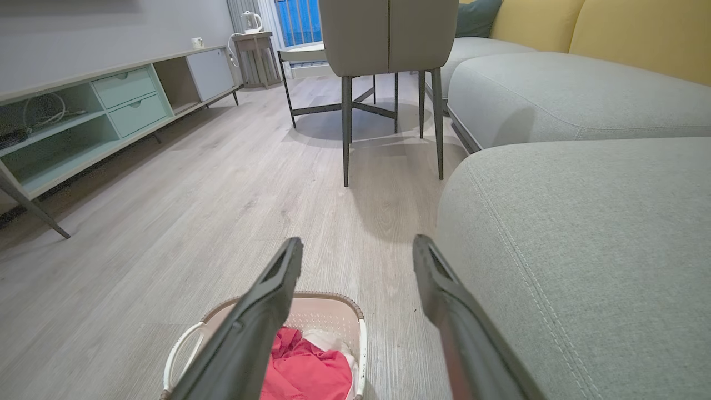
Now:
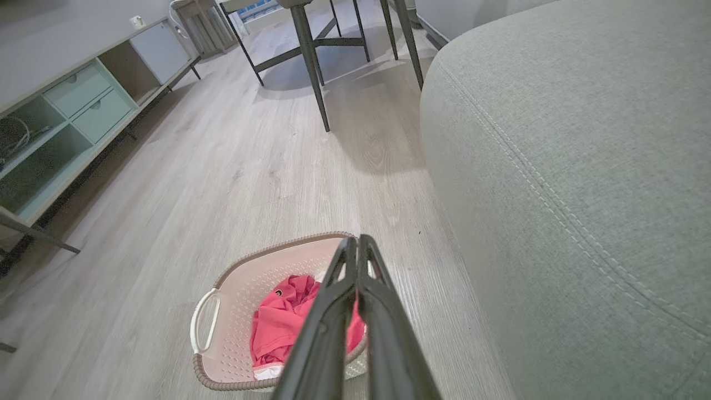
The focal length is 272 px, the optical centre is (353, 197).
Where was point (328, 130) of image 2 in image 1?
[346, 185]
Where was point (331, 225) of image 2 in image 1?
[329, 280]
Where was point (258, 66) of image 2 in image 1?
[295, 111]
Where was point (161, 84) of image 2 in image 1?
[201, 101]
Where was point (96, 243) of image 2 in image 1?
[89, 233]
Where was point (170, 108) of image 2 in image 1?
[202, 123]
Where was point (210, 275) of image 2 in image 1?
[194, 300]
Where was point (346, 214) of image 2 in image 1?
[346, 272]
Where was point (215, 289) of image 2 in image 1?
[202, 323]
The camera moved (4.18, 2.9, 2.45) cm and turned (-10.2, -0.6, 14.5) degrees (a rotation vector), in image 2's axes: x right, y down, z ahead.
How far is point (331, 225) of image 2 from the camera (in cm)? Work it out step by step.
Same point in image 1: (329, 280)
Lens distortion: small
Without the rotation = (329, 280) rotated by (10.2, 0.6, -14.5) degrees = (347, 233)
Parallax in x = 347 - 331 = 16 px
Pixels from centre = 347 - 353 = -6 px
Depth = (focal length * move right - pixels from centre * move ahead) / parallax = (272 * 4.18 - (-6) * 2.45) / 16 = (1136.96 - (-14.7)) / 16 = 1151.66 / 16 = 72.0 cm
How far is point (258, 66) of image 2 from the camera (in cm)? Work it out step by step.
Same point in image 1: (295, 111)
Lens distortion: small
Without the rotation = (295, 111) rotated by (10.2, 0.6, -14.5) degrees = (267, 74)
Parallax in x = 267 - 258 = 9 px, too small to triangulate
Depth by eye ~ 154.6 cm
